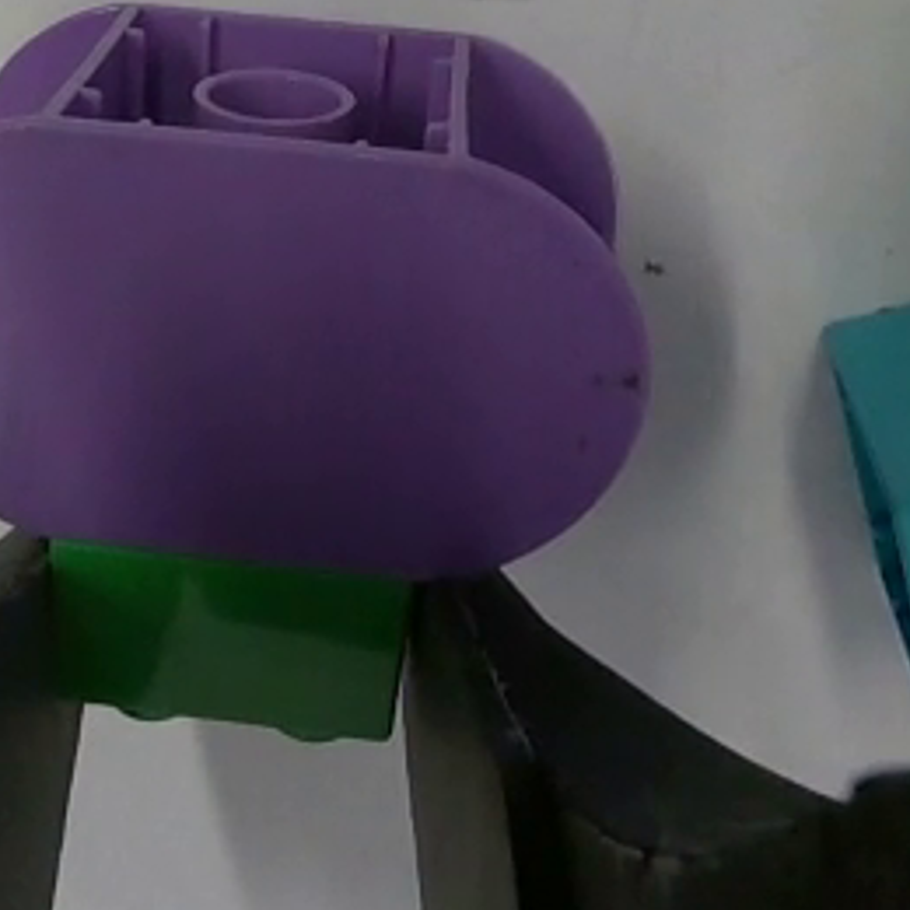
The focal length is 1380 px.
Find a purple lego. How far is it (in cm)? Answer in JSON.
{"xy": [267, 292], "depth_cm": 9.9}
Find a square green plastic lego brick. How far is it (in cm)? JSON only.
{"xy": [166, 635], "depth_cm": 12.7}
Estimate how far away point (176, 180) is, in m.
0.10
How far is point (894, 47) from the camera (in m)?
0.12
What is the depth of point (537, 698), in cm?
9.1
